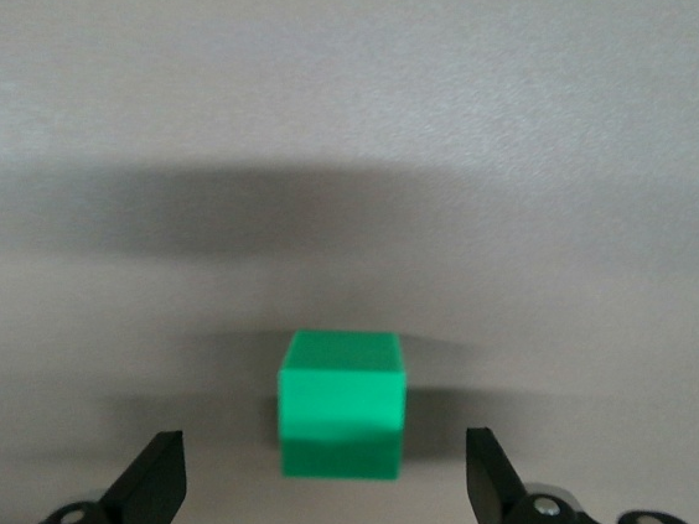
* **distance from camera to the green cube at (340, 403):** 13cm
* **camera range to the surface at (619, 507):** 18cm
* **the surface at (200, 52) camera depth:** 15cm
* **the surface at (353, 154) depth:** 15cm
